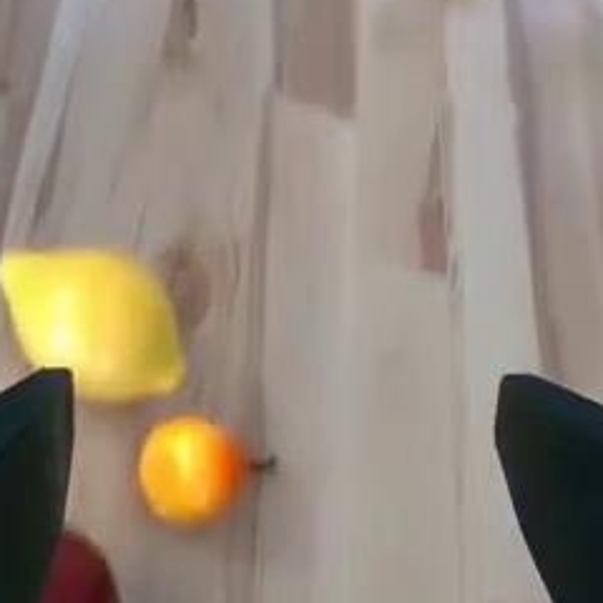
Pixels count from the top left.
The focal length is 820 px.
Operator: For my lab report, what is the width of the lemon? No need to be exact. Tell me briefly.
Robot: The physical width of the lemon comes out to 5 cm.
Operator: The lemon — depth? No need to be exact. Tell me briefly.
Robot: The z-distance from the camera to the lemon is 23 cm.
